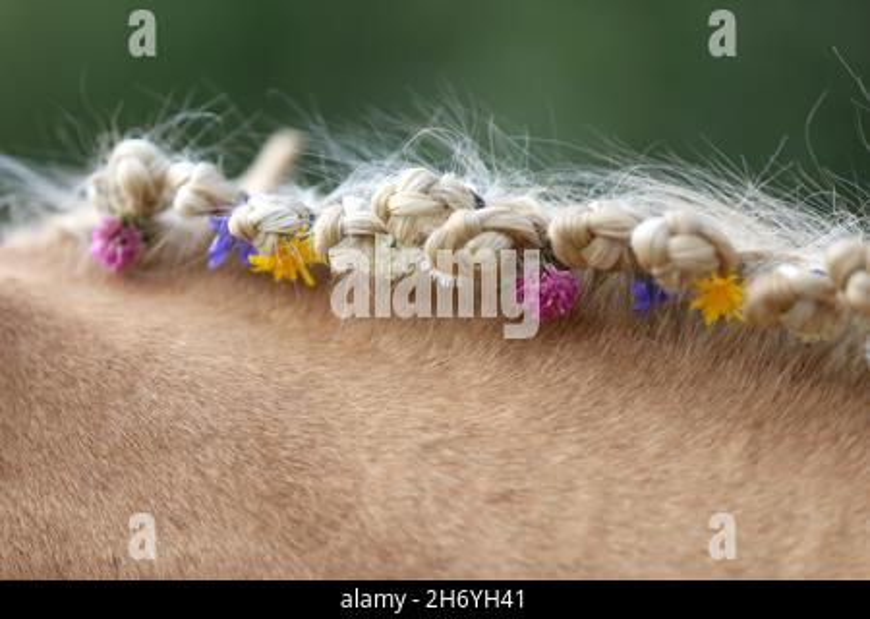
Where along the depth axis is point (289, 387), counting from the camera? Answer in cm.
It's roughly 75 centimeters from the lens.
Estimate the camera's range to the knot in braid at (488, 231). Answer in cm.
Around 75 centimeters.
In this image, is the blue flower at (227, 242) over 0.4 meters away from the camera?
Yes.
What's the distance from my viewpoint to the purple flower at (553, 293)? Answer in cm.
Close to 74 centimeters.
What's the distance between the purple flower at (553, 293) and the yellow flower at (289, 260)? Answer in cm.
approx 13 centimeters
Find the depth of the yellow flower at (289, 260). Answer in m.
0.80 meters or so.
